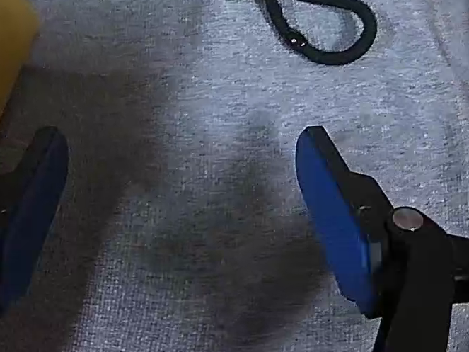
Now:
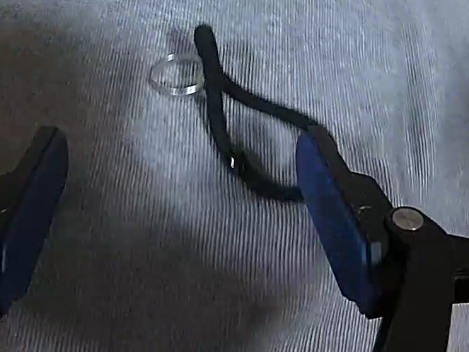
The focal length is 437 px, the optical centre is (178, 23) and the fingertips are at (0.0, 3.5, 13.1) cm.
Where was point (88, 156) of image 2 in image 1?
[175, 60]
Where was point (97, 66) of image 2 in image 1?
out of view
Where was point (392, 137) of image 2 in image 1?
[422, 7]
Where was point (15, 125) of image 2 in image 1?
[114, 48]
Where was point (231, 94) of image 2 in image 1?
out of view
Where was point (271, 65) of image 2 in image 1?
out of view
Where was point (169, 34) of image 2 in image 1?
out of view
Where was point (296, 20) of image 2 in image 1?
out of view
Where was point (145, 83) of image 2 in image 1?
out of view
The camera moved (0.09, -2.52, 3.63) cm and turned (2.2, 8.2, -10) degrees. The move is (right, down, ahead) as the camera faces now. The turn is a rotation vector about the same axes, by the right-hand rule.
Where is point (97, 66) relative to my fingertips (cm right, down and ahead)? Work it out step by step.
Match in image 1: out of view, so can't triangulate
Depth by eye ≈ 15.1 cm
Right of the camera = (x - centre x) * depth / focal length = (97 - 178) * 15.1 / 437 = -2.8 cm
Down from the camera = (y - centre y) * depth / focal length = (66 - 23) * 15.1 / 437 = 1.5 cm
From the fingertips = (right, down, depth) - fingertips = (-2.8, 1.5, 15.1) - (0.0, 3.5, 13.1) = (-2.8, -2.0, 2.0) cm
Would the fingertips close on that exact spot? no
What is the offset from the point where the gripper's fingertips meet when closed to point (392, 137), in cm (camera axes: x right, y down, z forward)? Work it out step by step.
Match in image 1: (422, 7)
Lens distortion: too large to triangulate
Depth by eye ≈ 14.5 cm
Right of the camera ≈ 8.0 cm
Down from the camera ≈ 4.2 cm
From the fingertips = (right, down, depth) - fingertips = (8.0, 4.2, 14.5) - (0.0, 3.5, 13.1) = (8.0, 0.7, 1.4) cm
Would the fingertips close on that exact spot? no
